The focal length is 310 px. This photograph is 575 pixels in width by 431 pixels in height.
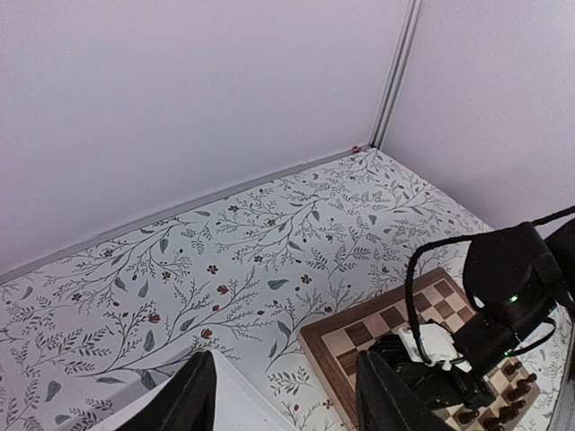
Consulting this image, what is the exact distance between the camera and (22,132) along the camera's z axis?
0.292m

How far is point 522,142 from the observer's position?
21.93 inches

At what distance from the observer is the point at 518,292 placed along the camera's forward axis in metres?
0.166

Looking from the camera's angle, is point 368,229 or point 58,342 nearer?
point 58,342

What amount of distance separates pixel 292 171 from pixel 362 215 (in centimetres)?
18.7

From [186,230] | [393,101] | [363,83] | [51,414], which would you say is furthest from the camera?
[393,101]

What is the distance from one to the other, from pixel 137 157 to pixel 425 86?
2.346ft

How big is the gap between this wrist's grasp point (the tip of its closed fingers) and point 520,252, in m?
0.193

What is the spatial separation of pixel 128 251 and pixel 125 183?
112 millimetres

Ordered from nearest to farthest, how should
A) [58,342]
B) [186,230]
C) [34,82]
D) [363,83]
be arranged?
1. [34,82]
2. [58,342]
3. [186,230]
4. [363,83]

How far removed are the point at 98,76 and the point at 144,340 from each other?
35.2 cm

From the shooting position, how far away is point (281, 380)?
332mm

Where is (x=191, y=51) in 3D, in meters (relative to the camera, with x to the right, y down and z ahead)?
(-0.139, -0.238, 0.401)

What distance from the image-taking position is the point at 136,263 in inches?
16.85

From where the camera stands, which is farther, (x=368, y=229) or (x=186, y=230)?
(x=368, y=229)

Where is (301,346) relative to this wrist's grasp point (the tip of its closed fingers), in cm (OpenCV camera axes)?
(2.1, 12.1, 27.5)

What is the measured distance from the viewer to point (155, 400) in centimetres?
6.2

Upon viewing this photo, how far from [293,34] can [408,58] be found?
40.9cm

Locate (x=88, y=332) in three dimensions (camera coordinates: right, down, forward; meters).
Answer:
(-0.259, 0.160, 0.326)

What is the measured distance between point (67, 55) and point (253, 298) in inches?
16.39

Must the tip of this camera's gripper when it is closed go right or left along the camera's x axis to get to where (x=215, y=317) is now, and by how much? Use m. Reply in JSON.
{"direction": "left", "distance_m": 0.093}

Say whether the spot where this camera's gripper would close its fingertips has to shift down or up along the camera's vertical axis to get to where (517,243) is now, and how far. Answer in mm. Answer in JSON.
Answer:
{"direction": "up", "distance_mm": 28}

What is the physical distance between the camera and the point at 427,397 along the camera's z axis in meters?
0.230

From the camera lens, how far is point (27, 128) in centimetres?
29.6

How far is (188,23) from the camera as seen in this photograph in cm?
36.9

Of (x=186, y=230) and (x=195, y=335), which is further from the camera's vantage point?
(x=186, y=230)

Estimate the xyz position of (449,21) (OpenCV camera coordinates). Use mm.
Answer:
(412, -474, 590)
